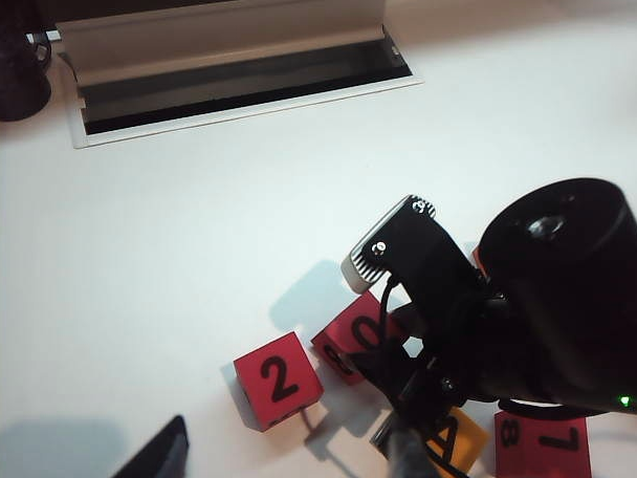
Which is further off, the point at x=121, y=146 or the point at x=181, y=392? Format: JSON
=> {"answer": "point at x=121, y=146"}
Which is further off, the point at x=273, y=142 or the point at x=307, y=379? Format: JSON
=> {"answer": "point at x=273, y=142"}
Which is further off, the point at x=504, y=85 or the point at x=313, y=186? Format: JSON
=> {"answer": "point at x=504, y=85"}
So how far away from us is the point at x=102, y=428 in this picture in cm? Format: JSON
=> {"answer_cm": 36.6}
